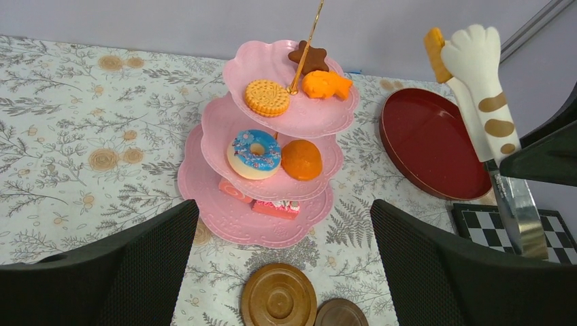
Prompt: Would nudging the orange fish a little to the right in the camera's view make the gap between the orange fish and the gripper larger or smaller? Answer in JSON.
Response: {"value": "larger"}

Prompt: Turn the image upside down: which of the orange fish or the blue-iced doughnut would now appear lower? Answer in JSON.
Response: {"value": "the orange fish"}

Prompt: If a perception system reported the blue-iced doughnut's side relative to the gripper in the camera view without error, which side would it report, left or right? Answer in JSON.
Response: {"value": "left"}

